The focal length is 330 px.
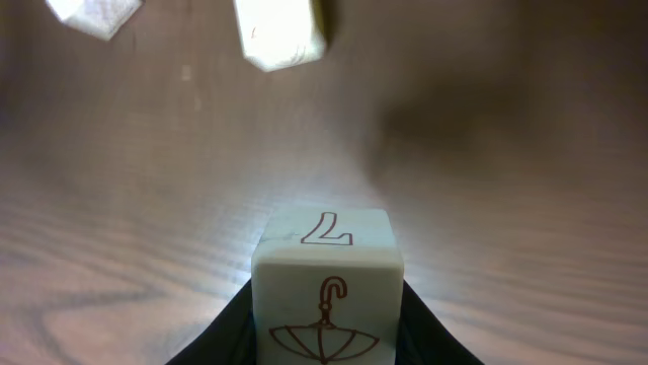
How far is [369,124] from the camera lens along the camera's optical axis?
162 millimetres

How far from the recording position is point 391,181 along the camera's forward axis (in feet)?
0.533

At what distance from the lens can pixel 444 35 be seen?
0.498 ft

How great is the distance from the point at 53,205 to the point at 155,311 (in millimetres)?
94

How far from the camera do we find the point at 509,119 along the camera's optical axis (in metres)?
0.150

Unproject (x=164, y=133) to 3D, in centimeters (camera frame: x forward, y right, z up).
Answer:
(18.5, -8.8, 2.7)

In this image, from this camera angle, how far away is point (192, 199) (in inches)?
7.28

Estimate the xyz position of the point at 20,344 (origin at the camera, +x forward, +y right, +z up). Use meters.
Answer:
(0.220, -0.202, -0.110)

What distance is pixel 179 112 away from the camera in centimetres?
18.2

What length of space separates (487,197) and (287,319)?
12.1cm

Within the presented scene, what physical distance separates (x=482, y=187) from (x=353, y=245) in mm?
107

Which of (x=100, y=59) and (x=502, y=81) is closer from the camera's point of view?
(x=502, y=81)

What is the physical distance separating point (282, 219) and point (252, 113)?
10.2 cm

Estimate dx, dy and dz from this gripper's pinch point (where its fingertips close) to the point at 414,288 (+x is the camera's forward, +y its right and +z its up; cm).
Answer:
(7.0, 4.7, -1.9)

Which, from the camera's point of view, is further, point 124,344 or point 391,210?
point 124,344

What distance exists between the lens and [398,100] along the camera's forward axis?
6.24 inches

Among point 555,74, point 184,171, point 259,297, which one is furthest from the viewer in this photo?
point 184,171

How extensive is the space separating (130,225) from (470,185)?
0.190 m

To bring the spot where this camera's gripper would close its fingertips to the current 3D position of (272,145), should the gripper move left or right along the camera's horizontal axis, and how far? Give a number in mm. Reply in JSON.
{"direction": "left", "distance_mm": 25}

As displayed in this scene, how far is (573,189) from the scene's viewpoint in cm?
14.7

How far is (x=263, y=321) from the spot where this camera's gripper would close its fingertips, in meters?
0.026

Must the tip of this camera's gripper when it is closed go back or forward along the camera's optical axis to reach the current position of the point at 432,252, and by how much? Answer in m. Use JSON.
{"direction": "forward", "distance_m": 0.067}

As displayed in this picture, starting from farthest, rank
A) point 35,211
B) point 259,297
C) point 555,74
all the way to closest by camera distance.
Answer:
1. point 35,211
2. point 555,74
3. point 259,297

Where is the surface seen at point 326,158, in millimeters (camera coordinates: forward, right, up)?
(168, 3, 11)

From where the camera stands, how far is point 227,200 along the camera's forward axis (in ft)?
0.593

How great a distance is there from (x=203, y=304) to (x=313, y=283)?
14.6 cm

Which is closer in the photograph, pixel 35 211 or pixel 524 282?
pixel 524 282
